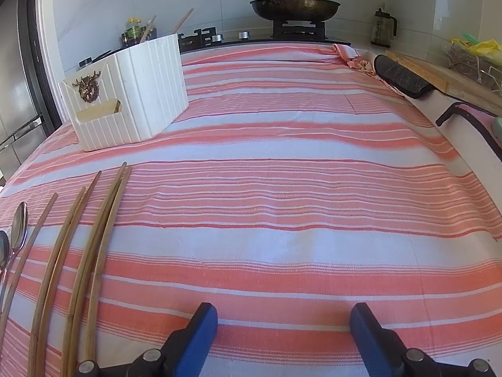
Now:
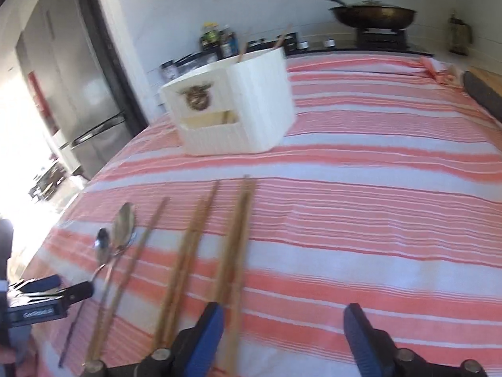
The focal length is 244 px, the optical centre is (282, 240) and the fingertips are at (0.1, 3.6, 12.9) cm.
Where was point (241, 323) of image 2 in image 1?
[97, 312]
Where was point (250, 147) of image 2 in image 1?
[135, 136]
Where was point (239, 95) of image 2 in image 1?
[123, 82]
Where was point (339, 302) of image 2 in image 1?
[192, 283]
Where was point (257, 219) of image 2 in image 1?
[125, 205]
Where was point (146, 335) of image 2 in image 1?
[27, 333]
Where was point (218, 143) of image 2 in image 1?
[107, 134]
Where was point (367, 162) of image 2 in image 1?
[247, 138]
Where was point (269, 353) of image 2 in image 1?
[121, 343]
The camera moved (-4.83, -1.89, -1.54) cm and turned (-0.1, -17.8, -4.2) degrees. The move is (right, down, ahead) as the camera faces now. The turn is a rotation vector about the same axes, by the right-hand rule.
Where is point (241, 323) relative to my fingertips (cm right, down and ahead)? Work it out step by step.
Match in image 1: (97, 312)
Lens distortion: too large to triangulate
Depth by eye ≈ 16.0 cm
Right of the camera ≈ -2.8 cm
Down from the camera ≈ 5.7 cm
From the fingertips = (right, down, depth) - fingertips = (-2.8, 5.7, 16.0) - (0.1, 3.6, 12.9) = (-2.9, 2.1, 3.1) cm
Between the fingers? no
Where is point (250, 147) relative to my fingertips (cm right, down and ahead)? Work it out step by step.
Match in image 1: (135, 136)
Lens distortion: too large to triangulate
Depth by eye ≈ 29.8 cm
Right of the camera ≈ -4.2 cm
Down from the camera ≈ -12.1 cm
From the fingertips = (right, down, depth) - fingertips = (-4.2, -12.1, 29.8) - (0.1, 3.6, 12.9) = (-4.3, -15.7, 16.9) cm
Between the fingers? no
